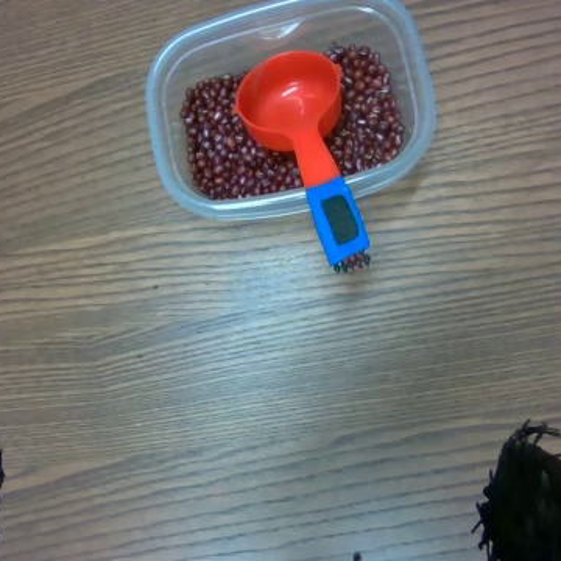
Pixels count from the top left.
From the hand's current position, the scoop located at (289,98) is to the right.
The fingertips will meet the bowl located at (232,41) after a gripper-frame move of 13 mm left, 75 mm up and 262 mm forward.
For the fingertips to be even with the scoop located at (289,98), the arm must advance 279 mm.
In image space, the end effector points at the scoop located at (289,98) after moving up.
